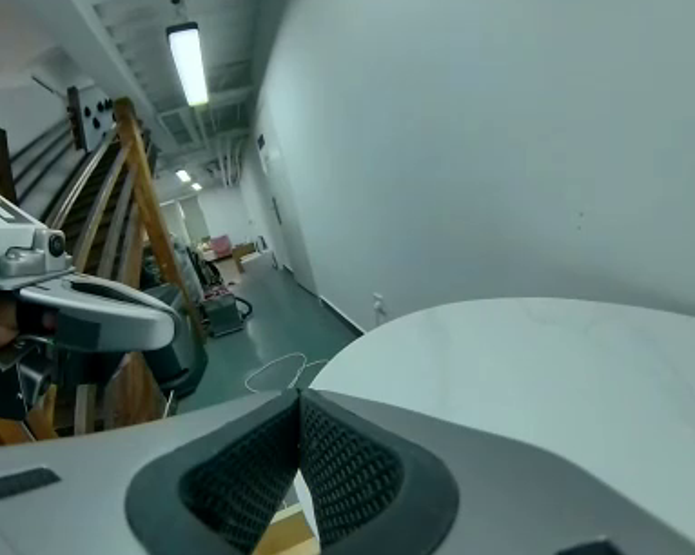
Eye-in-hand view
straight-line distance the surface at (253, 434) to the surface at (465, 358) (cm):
42.2
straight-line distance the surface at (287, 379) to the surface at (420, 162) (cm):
145.7
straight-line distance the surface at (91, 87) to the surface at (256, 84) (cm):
411.5
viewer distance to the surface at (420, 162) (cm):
85.9
